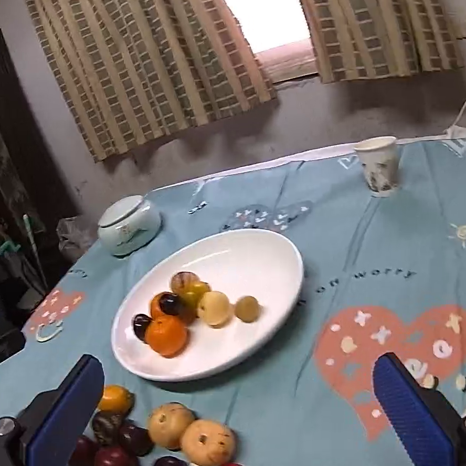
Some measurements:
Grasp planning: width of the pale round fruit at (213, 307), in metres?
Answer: The pale round fruit at (213, 307): about 0.039 m.
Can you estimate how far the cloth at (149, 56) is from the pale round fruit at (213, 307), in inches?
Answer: Close to 40.7 in.
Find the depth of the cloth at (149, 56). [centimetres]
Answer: That's 94.6 cm.
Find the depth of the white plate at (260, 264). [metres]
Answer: Estimated at 0.425 m.
